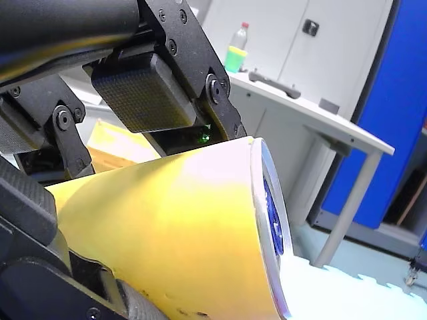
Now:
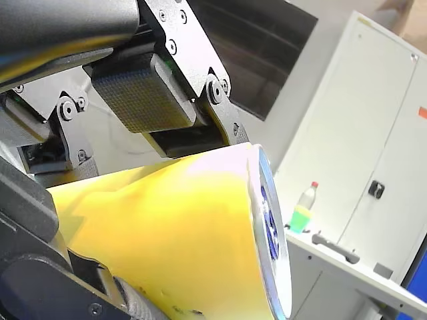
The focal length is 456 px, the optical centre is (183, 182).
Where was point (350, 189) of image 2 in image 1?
[283, 28]
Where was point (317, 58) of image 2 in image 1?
out of view
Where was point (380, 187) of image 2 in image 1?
[314, 25]
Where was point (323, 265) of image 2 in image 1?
[264, 102]
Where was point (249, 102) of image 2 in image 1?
out of view
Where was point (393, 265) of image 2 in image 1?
[339, 100]
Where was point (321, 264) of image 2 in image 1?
[264, 101]
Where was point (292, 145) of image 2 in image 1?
out of view
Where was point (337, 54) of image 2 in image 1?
out of view
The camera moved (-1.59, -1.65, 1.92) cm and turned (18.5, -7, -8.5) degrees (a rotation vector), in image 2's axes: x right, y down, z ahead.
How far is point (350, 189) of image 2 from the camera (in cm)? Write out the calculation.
Match in image 1: (283, 28)
Lens distortion: too large to triangulate
Depth ≈ 226.1 cm
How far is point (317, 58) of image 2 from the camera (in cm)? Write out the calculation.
Match in image 1: out of view, so can't triangulate
Depth ≈ 236.6 cm
